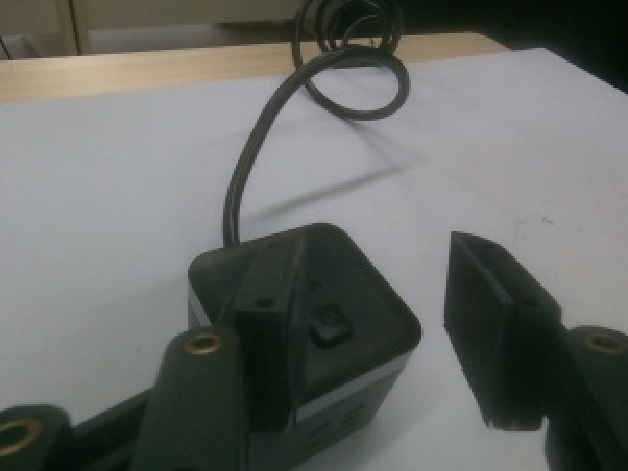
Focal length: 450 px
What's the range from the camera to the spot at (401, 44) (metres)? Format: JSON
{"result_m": 0.528}
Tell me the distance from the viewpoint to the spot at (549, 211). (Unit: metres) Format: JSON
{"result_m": 0.308}
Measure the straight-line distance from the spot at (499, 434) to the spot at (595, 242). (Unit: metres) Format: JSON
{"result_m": 0.174}
